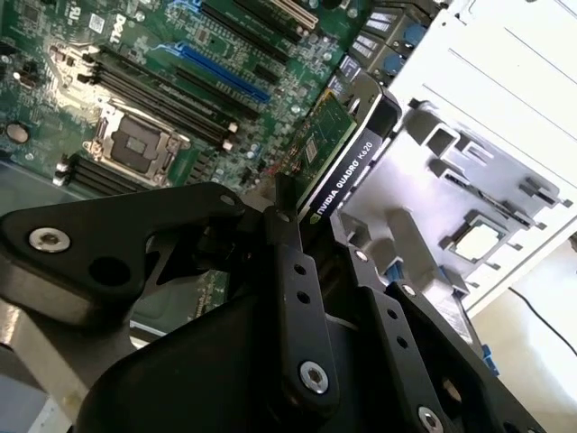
depth reading for the gpu at pixel 335,149: 12.3 cm
pixel 17,347 distance from lens: 6.4 cm
farther of pixel 64,134 and pixel 31,221: pixel 64,134
closer one (pixel 535,248, pixel 554,362): pixel 535,248
depth of pixel 547,372: 203.1 cm
